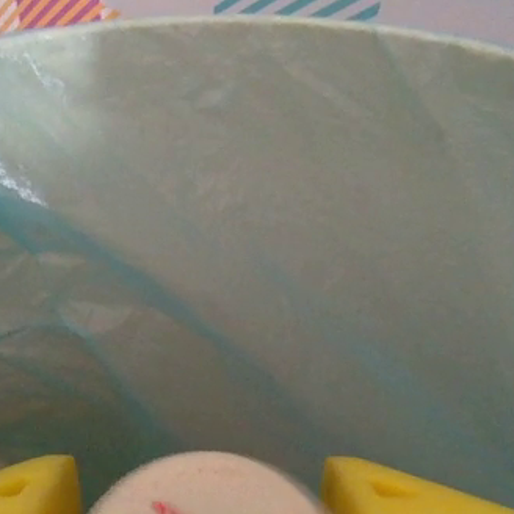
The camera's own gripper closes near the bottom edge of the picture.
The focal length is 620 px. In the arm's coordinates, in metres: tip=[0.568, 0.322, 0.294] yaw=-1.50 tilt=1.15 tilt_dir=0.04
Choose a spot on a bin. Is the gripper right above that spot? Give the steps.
Bin: pixel (372, 210)
Going straight down, the gripper lands at: (201, 491)
Offset right in the picture ≈ 0.038 m
Offset up in the picture ≈ 0.061 m
Picture right, in the arm's axes = (cos(yaw), sin(yaw)) = (cos(-1.50), sin(-1.50)) = (0.071, -0.997)
Picture up, in the arm's axes = (-sin(yaw), cos(yaw)) = (0.997, 0.071)
Move = offset right × picture right + offset up × picture up = 0.038 × (0.071, -0.997) + 0.061 × (0.997, 0.071) = (0.064, -0.034) m
New position = tip + move = (0.568, 0.322) + (0.064, -0.034) = (0.632, 0.288) m
Distance to move = √(0.064² + (-0.034)²) = 0.072 m
Lined up (within 0.02 m)? 0.072 ≥ 0.02, so no
